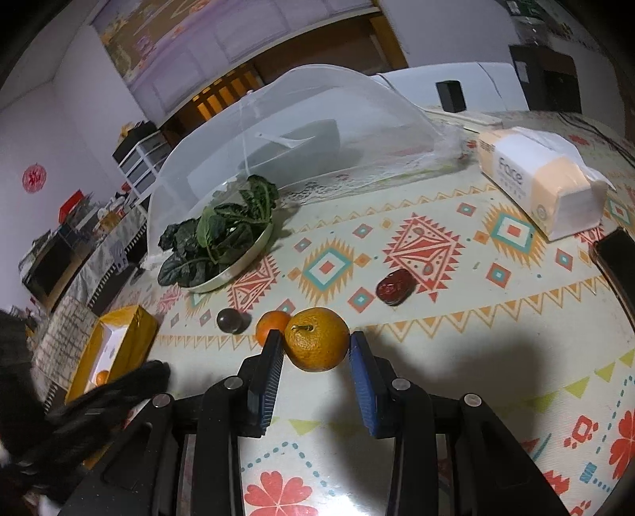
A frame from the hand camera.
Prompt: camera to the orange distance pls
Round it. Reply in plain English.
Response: It's about 4in away.

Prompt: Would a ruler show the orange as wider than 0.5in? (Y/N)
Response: Y.

